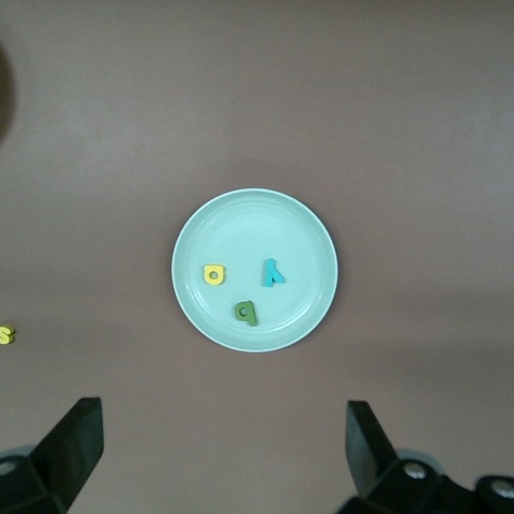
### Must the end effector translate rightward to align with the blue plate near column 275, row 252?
yes

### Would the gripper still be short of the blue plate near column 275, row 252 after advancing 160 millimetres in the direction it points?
yes

